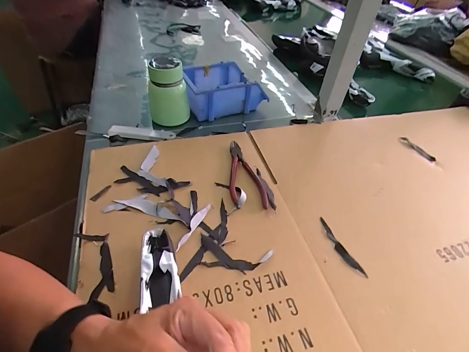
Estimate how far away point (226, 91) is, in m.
0.58
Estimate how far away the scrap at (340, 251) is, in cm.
37.6
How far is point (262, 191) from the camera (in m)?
0.45
